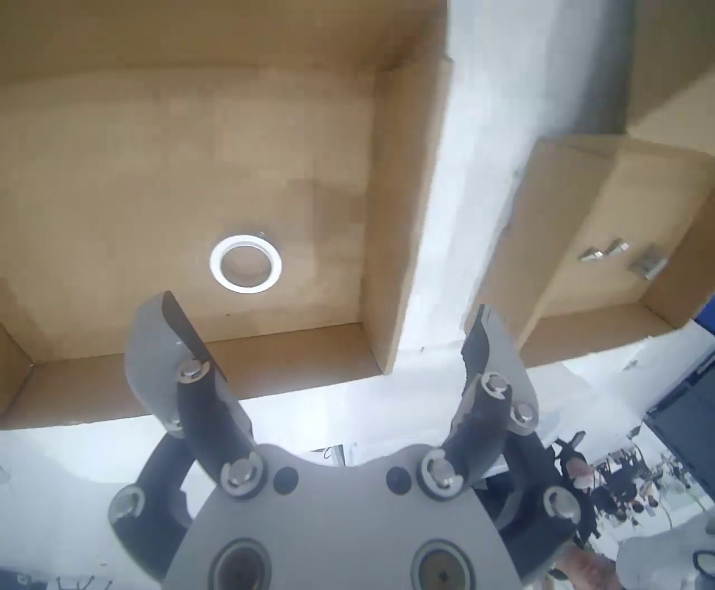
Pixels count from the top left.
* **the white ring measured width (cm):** 5.1
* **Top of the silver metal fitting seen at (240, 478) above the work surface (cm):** 17.5
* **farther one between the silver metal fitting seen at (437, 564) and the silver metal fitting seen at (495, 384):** silver metal fitting seen at (495, 384)
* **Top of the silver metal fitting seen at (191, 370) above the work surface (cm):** 14.4
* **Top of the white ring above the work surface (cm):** 1.8
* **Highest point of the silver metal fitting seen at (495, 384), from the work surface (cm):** 16.4
